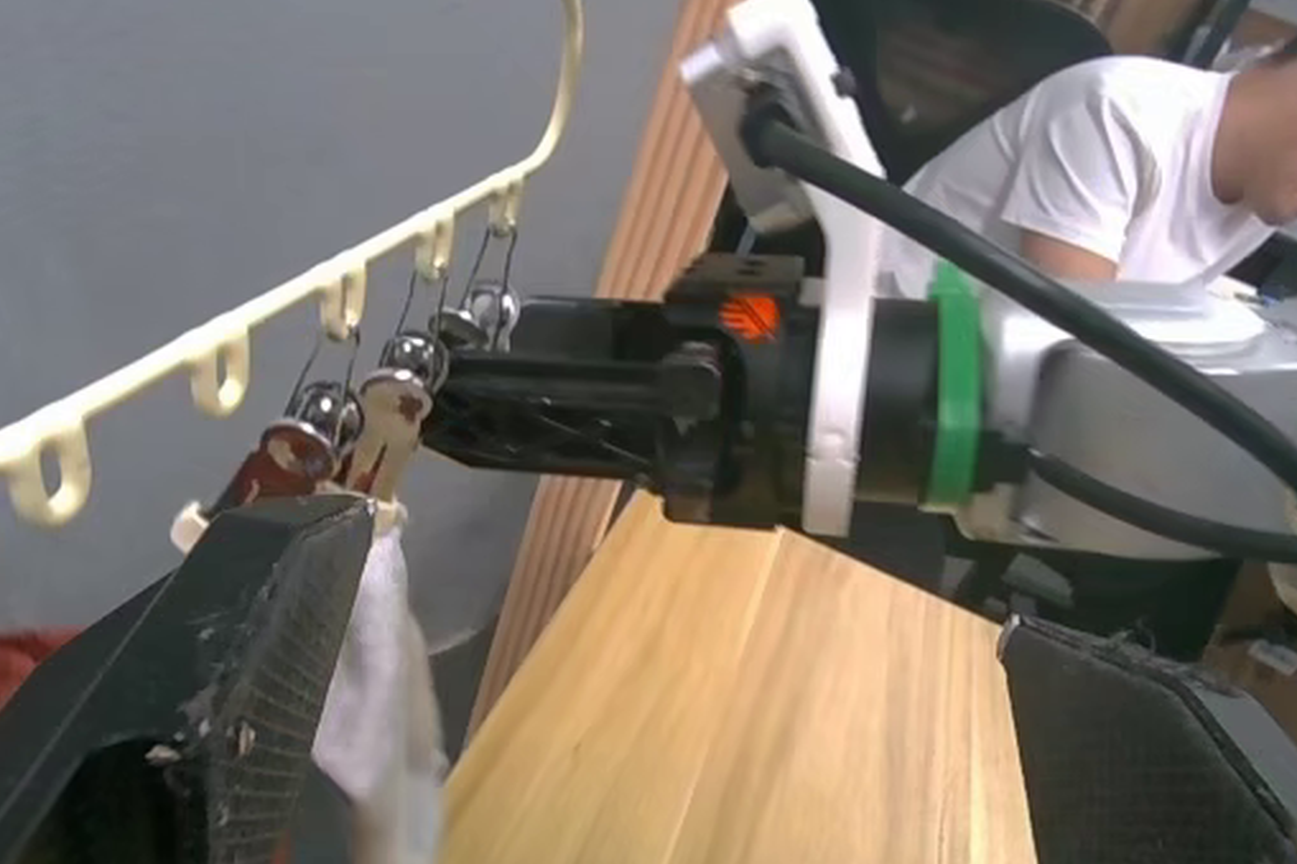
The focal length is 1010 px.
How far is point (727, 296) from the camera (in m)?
0.218
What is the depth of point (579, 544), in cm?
57.1
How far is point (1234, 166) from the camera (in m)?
0.955
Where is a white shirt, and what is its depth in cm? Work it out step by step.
Location: (1094, 161)
Endpoints: (1079, 246), (1121, 57)
Size in the image = √((1121 − 1079)² + (246 − 57)²) = 194 px
Physical size ≈ 19.0 cm
Distance = focal length × physical size / size in the image = 1010 × 19.0 / 194 = 98.9 cm
